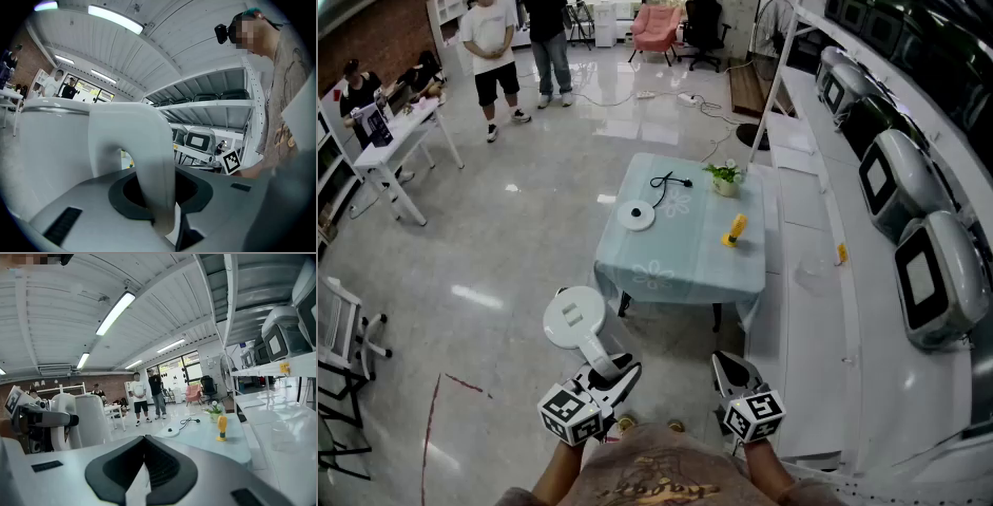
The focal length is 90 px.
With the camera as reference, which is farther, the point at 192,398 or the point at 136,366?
the point at 136,366

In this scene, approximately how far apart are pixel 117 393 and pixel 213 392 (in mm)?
4797

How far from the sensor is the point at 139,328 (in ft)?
8.68

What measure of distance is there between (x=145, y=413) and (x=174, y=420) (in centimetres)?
217.9

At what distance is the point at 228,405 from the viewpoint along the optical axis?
8.146ft

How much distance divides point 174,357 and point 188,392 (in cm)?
214.9

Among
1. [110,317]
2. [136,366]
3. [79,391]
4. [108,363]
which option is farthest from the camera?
[136,366]

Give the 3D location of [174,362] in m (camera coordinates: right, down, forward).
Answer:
(0.949, -0.968, 5.236)

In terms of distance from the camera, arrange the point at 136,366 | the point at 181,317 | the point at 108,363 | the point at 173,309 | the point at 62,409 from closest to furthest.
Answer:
the point at 62,409, the point at 173,309, the point at 181,317, the point at 108,363, the point at 136,366

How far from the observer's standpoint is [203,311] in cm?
234.0

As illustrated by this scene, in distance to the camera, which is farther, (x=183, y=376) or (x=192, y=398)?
(x=183, y=376)

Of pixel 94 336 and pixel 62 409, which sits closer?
pixel 62 409

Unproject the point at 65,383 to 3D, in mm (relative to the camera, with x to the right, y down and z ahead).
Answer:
(-4013, 58, 2966)

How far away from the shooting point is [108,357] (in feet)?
12.66

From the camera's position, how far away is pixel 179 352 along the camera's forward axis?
16.134 ft

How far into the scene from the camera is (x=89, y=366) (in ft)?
12.95

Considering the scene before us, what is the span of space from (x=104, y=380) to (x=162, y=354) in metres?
3.54

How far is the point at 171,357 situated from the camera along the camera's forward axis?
5.22 metres

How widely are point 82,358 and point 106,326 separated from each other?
5.365 feet

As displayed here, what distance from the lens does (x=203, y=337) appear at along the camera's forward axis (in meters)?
4.15

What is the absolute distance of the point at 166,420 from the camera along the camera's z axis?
2.77m

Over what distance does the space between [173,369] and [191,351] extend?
135.4 centimetres

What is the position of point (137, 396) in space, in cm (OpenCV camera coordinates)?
(-64.5, 52.0, 283.6)
